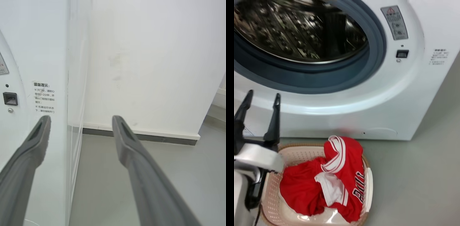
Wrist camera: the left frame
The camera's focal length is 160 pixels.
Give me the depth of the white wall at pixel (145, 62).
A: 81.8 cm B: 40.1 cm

A

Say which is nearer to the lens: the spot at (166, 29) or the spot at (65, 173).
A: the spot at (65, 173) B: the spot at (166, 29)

A

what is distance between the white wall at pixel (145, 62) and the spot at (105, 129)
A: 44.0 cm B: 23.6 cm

A

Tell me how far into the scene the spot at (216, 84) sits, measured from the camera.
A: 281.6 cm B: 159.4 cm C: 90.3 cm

C

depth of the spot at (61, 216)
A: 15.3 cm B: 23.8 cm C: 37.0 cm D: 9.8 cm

C

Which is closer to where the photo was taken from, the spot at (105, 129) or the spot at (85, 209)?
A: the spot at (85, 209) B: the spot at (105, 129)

A

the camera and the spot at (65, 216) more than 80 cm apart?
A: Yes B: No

B

